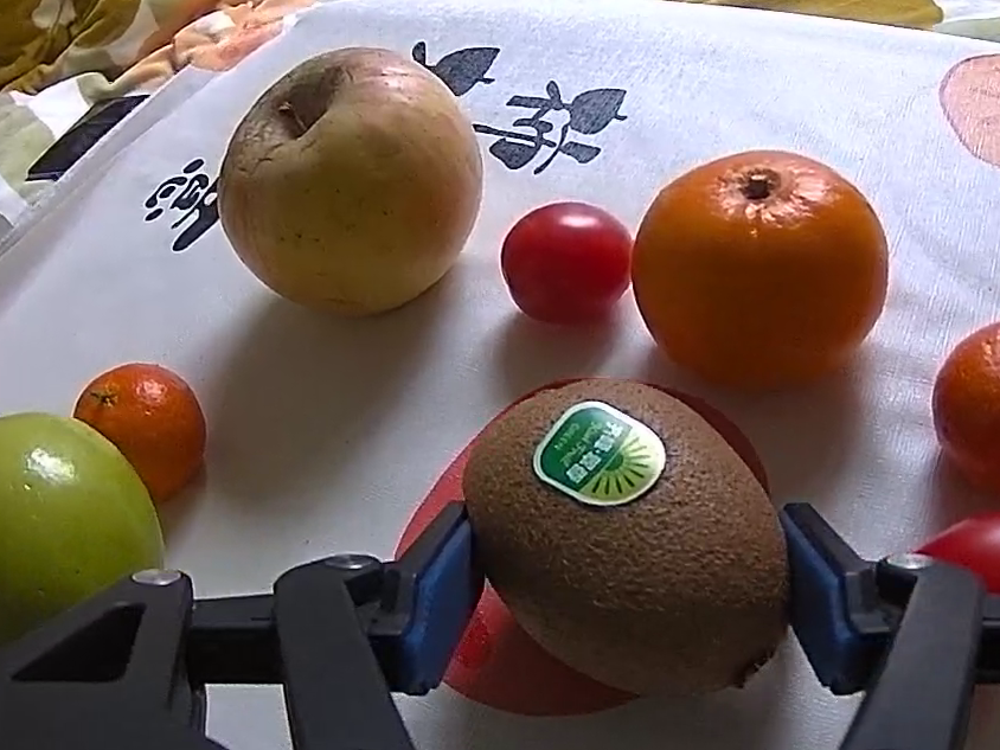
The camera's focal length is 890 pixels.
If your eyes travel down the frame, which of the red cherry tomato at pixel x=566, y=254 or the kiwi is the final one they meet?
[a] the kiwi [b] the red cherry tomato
a
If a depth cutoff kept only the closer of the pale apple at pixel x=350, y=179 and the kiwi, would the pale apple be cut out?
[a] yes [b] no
a
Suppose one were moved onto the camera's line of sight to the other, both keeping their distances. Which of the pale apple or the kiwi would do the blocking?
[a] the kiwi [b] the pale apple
a
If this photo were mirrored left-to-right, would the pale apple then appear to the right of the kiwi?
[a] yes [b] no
a
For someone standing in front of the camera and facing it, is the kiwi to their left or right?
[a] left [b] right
a
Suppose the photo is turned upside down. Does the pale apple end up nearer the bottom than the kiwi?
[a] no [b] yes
b
